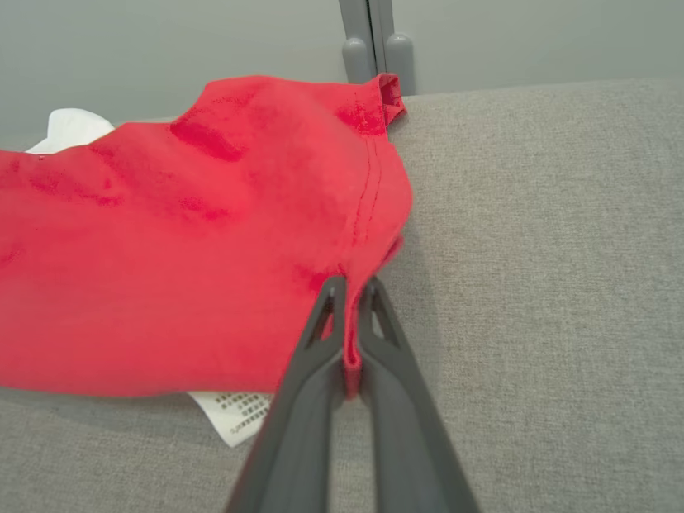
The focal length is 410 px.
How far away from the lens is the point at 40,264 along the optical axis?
25.5 centimetres

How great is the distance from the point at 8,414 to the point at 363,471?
207 millimetres

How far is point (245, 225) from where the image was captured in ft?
0.78

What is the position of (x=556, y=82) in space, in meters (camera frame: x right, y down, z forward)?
(0.322, -0.262, 0.608)

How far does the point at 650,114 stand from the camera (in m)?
0.27

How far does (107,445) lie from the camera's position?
0.678 feet

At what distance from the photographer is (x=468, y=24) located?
22.23 inches

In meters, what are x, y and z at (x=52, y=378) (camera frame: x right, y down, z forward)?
(-0.140, 0.059, 0.192)

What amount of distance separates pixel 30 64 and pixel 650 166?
94.1cm

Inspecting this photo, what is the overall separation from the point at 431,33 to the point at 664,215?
0.47 m

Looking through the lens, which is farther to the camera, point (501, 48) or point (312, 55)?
point (312, 55)

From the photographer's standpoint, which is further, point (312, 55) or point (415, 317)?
point (312, 55)

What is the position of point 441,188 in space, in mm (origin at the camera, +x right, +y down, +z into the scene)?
(63, -43, 259)

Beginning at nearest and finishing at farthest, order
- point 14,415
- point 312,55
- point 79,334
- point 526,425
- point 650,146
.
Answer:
point 526,425, point 79,334, point 14,415, point 650,146, point 312,55

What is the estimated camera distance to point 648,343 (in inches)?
7.40

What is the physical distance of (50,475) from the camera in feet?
0.67

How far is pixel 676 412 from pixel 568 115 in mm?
198

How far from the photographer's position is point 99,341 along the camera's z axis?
191 millimetres

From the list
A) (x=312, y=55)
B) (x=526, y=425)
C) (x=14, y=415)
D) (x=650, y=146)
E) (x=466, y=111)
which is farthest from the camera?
(x=312, y=55)

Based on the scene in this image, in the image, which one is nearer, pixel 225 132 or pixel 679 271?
pixel 679 271

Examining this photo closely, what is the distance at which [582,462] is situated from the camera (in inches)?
6.63

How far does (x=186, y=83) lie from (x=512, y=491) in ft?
2.50

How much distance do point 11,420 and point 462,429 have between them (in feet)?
0.81
